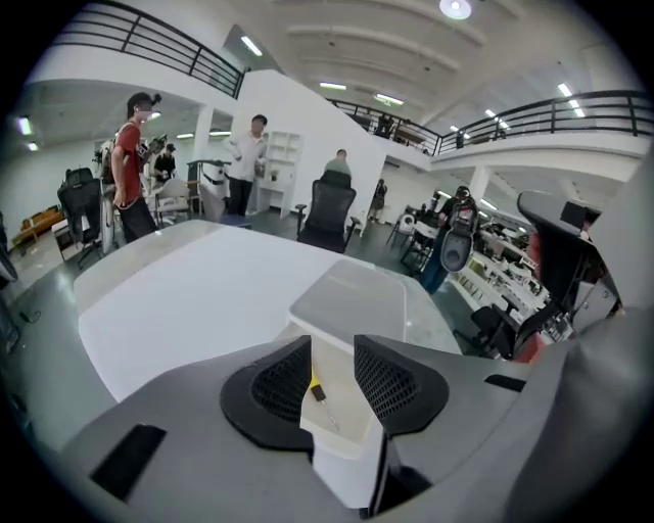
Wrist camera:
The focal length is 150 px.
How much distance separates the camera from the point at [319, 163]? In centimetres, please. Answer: Looks like 306.1 cm.
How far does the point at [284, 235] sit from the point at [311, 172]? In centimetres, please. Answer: Around 172.3 cm.
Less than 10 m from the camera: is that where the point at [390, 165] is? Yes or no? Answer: yes
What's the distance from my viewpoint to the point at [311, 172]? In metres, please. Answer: 3.144 m from the camera.
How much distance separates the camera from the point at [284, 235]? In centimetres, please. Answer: Roughly 248.5 cm from the viewpoint.
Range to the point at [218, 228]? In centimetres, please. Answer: Maybe 60.4 cm.
